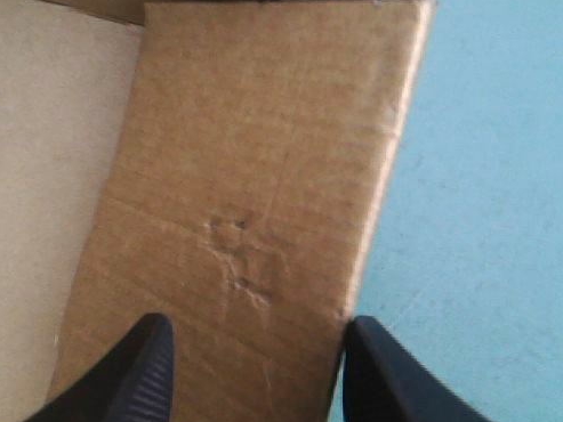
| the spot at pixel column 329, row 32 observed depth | 13 cm |
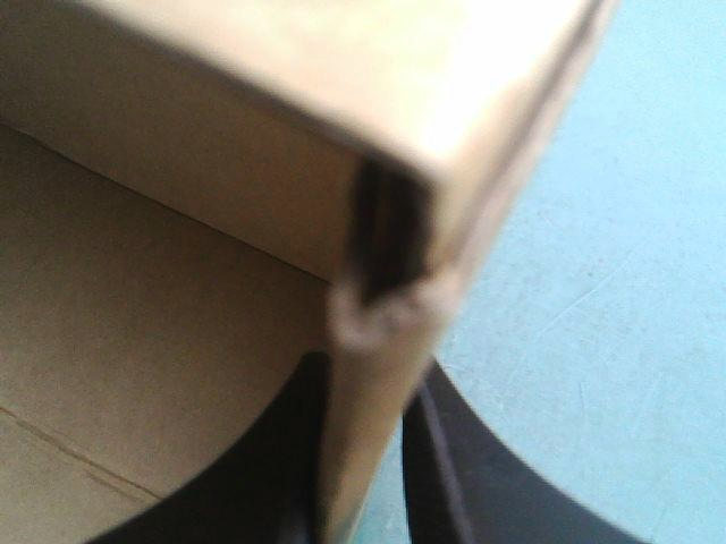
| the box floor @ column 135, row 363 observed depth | 21 cm |
